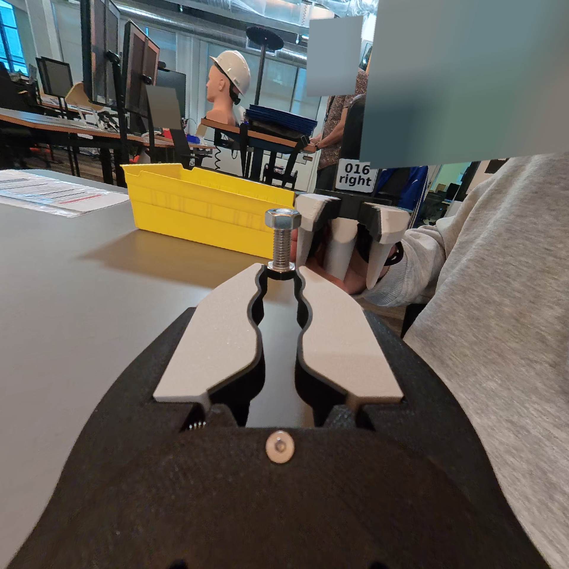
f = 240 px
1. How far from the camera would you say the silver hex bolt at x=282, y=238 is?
~12.4 centimetres
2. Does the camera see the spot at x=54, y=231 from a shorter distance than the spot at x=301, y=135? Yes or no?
yes
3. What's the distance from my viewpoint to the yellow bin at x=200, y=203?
~39.3 centimetres
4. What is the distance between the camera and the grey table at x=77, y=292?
~25.6 centimetres
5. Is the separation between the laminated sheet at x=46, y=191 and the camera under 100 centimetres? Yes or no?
yes
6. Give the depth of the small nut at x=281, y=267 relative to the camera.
~13.3 centimetres
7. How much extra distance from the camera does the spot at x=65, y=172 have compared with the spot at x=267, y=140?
~199.1 centimetres
